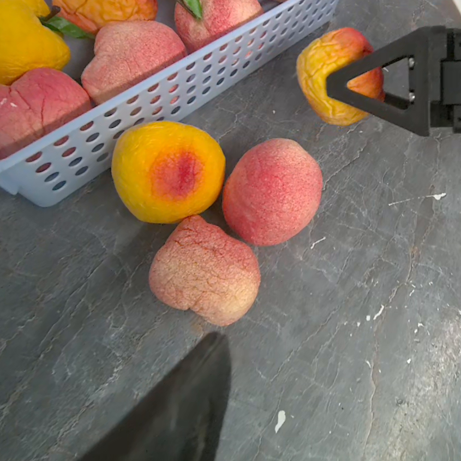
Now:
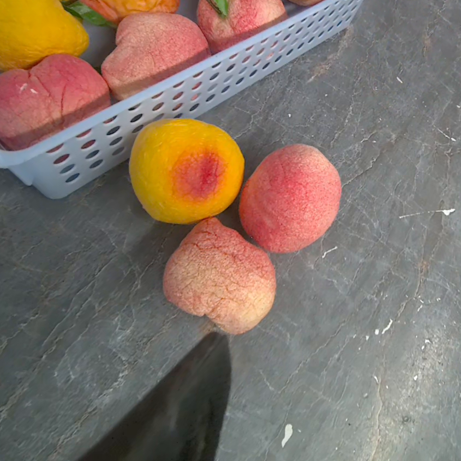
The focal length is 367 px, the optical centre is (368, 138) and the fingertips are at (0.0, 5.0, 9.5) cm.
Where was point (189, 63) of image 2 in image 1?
[163, 66]
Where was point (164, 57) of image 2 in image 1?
[139, 63]
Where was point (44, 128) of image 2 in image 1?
[26, 139]
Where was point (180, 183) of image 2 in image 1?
[158, 183]
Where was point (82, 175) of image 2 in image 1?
[69, 183]
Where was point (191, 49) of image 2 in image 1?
[166, 53]
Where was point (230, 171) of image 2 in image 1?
[208, 168]
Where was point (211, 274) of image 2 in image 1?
[191, 269]
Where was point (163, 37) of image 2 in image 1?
[137, 43]
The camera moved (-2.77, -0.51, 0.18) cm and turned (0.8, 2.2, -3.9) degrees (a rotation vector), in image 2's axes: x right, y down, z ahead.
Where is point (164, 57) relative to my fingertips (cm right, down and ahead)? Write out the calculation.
In image 1: (139, 63)
Lens distortion: small
With the camera's turn undone = (139, 63) rotated by (-0.8, -2.2, 3.9) degrees = (125, 50)
Disparity in x = 125 − 164 = -39 px
Pixels from centre = 125 − 368 = -243 px
Depth = (focal length × move right − pixels from centre × move ahead) / disparity = (367 × (-2.77) − (-243) × 0.18) / (-39) = (-1016.59 − (-43.74)) / (-39) = -972.85 / (-39) = 24.9 cm
Right of the camera ≈ -13.8 cm
Down from the camera ≈ -5.2 cm
Offset = (right, down, depth) − fingertips = (-13.8, -5.2, 24.9) − (0.0, 5.0, 9.5) = (-13.8, -10.2, 15.4) cm
Between the fingers? no
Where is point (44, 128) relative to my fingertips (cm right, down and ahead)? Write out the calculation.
In image 1: (26, 139)
Lens distortion: small
With the camera's turn undone = (26, 139) rotated by (-0.8, -2.2, 3.9) degrees = (-1, 120)
Disparity in x = -1 − 44 = -45 px
Pixels from centre = -1 − 368 = -369 px
Depth = (focal length × move right − pixels from centre × move ahead) / disparity = (367 × (-2.77) − (-369) × 0.18) / (-45) = (-1016.59 − (-66.42)) / (-45) = -950.17 / (-45) = 21.1 cm
Right of the camera = (x − centre x) × depth / focal length = (44 − 368) × 21.1 / 367 = -18.6 cm
Down from the camera = (y − centre y) × depth / focal length = (128 − 138) × 21.1 / 367 = -0.6 cm
Offset = (right, down, depth) − fingertips = (-18.6, -0.6, 21.1) − (0.0, 5.0, 9.5) = (-18.6, -5.6, 11.6) cm
Between the fingers? no
